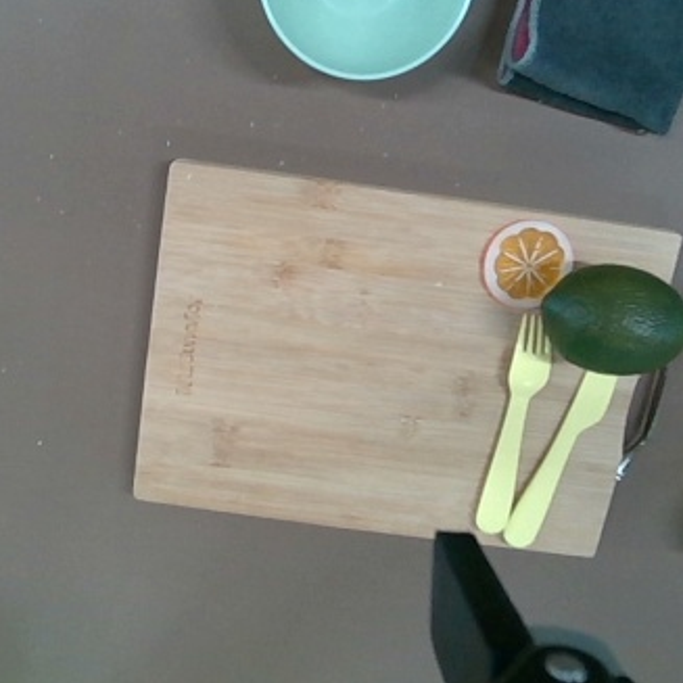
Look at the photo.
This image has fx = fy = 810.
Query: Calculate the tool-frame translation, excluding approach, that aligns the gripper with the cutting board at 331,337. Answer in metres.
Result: Right by 0.064 m, down by 0.036 m.
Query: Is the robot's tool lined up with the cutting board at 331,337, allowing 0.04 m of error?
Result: Nope.
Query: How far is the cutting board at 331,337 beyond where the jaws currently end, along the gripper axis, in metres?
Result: 0.367 m.
